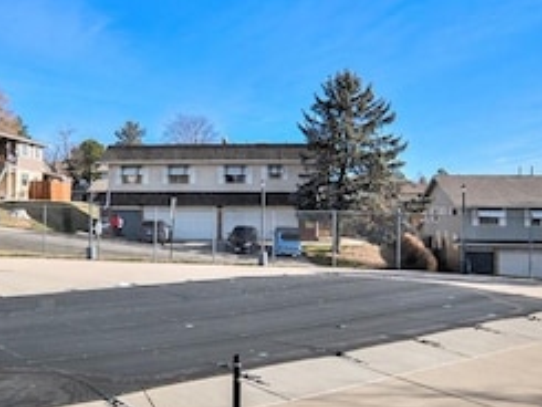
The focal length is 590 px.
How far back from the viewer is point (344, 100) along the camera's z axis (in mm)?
35946

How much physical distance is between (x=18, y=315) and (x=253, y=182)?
29.7 metres

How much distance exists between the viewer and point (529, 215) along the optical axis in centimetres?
3986

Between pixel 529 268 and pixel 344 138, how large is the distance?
12.3 meters

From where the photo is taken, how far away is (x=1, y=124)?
57319 mm

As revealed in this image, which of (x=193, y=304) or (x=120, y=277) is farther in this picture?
(x=120, y=277)

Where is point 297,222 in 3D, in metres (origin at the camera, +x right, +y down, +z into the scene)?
(1.28, 1.10, 36.51)

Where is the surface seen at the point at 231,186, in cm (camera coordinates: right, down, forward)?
(-287, -110, 3863)

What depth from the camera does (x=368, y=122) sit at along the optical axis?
36287 mm

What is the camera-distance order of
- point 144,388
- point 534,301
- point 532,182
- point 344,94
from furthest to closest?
1. point 532,182
2. point 344,94
3. point 534,301
4. point 144,388

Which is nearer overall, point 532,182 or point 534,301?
point 534,301

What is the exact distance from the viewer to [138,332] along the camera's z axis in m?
8.44

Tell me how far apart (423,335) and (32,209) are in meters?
31.8

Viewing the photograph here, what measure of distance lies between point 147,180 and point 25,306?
1152 inches

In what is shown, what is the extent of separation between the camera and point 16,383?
5.79 m

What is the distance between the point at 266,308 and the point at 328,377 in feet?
14.2

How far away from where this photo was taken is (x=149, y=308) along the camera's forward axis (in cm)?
1041

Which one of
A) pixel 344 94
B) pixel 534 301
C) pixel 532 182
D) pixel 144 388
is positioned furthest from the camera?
pixel 532 182

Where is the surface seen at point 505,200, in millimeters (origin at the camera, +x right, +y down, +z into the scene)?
(14486, -280, 40860)

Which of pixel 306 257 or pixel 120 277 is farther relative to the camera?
pixel 306 257

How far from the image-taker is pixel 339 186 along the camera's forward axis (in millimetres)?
35767

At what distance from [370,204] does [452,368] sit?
28153mm

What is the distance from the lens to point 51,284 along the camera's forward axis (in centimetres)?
1307
